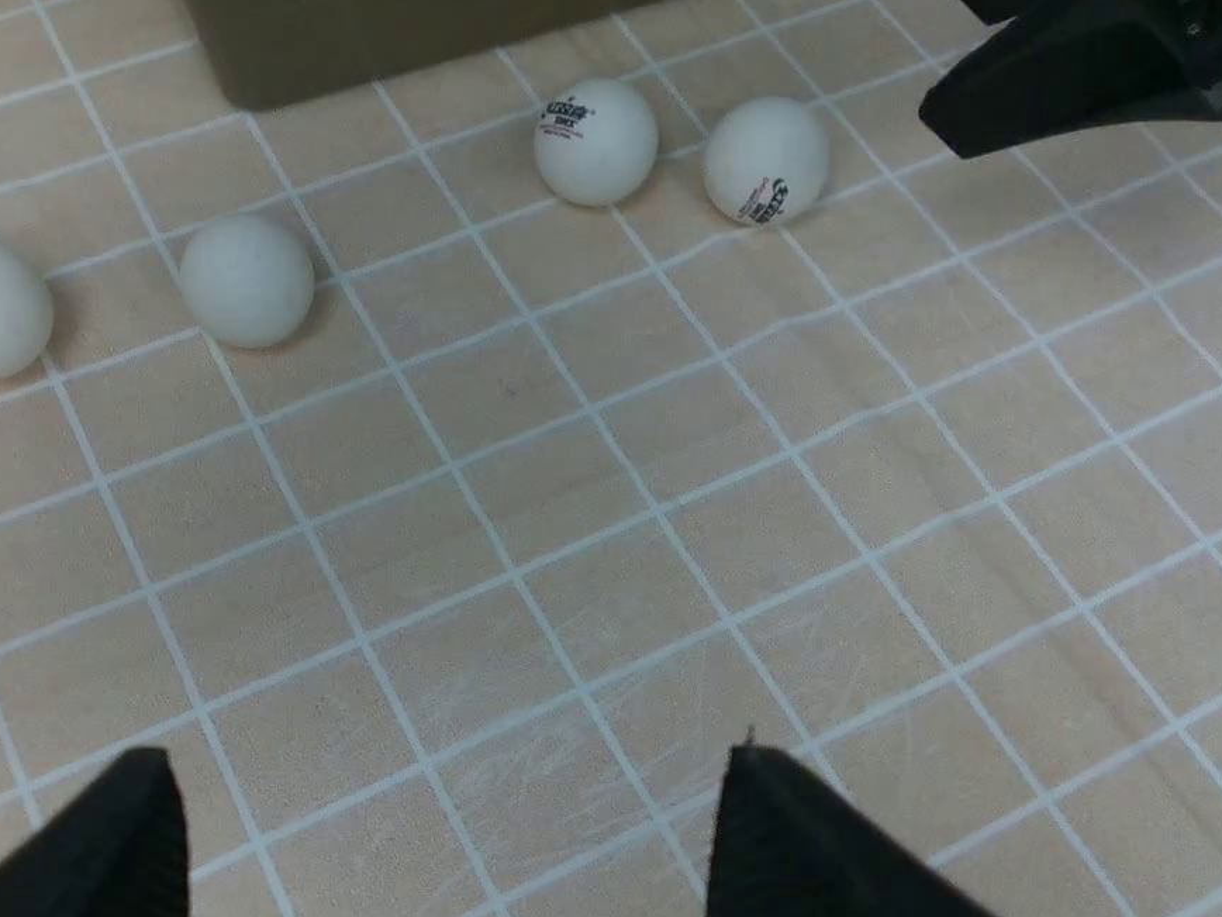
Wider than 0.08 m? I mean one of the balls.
No.
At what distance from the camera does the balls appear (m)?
Somewhere near 0.364 m.
